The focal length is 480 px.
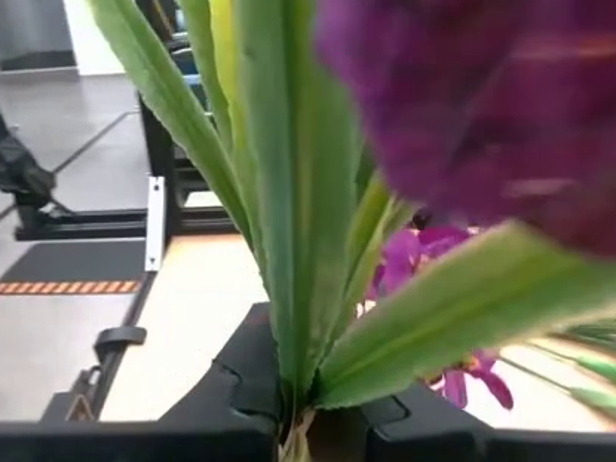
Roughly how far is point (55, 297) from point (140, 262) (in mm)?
437

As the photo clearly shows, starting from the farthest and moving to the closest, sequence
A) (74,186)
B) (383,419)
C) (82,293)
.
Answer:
(74,186), (82,293), (383,419)

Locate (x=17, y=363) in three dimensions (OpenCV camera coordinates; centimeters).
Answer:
(-109.9, 50.1, 167.2)

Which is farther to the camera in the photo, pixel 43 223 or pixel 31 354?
pixel 31 354

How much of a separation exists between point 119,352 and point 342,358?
0.531 metres

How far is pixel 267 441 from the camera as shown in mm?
34

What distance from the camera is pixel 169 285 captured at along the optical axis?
2.187ft

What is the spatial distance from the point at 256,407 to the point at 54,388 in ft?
5.987

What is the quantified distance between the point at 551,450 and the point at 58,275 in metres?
2.524

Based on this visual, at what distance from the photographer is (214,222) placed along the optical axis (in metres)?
0.809

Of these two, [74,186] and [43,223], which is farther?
[74,186]

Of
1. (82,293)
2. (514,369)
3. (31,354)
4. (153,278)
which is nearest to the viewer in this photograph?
(514,369)

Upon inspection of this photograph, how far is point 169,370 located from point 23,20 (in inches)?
204.09

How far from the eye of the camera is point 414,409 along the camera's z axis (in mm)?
62

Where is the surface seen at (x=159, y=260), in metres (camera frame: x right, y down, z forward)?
(-0.228, 0.046, 0.709)

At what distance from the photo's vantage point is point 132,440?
0.106 ft

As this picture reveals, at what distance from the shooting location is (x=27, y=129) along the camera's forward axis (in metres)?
3.889

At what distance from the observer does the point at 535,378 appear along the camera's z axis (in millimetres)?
517

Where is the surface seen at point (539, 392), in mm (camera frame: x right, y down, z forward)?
(226, 160, 499)

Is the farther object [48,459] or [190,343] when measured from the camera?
[190,343]

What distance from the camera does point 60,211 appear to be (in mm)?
805

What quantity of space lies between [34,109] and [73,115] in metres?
0.564

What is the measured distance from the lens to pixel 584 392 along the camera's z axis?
49.5cm
